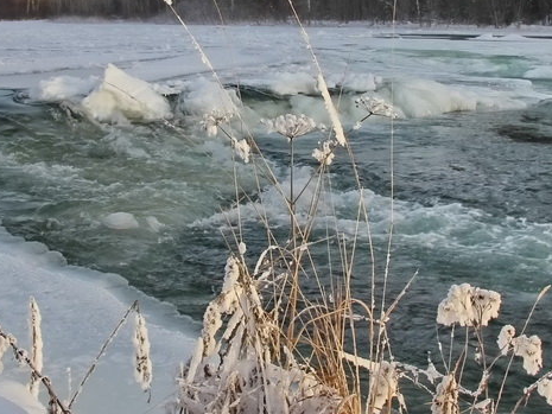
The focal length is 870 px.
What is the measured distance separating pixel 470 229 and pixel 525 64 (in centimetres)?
1601

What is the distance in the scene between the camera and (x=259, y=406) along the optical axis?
2.17m

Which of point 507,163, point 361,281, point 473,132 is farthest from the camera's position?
point 473,132

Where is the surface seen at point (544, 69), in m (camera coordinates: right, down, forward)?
(6.18, -3.18, 19.94)

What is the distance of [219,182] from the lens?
8824 millimetres

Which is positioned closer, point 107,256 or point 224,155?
point 107,256

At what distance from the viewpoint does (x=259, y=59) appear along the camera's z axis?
2164 cm

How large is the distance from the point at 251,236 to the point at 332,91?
931 cm

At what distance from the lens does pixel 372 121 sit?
43.7 feet

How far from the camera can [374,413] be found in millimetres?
2087

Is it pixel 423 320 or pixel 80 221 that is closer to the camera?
pixel 423 320

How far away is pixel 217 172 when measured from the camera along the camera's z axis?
933cm

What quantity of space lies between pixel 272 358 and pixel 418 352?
7.54 ft

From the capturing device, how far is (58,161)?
10.0 metres

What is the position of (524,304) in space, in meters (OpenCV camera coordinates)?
(1.45, 0.56, 5.19)

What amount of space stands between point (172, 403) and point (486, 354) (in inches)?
106

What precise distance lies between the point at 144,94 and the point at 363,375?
32.0ft

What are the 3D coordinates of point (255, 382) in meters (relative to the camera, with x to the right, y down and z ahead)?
(-0.05, 0.44, 2.23)

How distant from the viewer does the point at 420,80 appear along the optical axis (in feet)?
52.9

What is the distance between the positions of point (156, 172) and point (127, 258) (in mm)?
3143

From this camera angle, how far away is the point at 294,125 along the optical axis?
269 cm

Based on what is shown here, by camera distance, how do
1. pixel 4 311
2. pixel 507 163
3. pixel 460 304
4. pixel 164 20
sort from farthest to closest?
pixel 164 20 → pixel 507 163 → pixel 4 311 → pixel 460 304

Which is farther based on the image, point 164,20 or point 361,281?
point 164,20
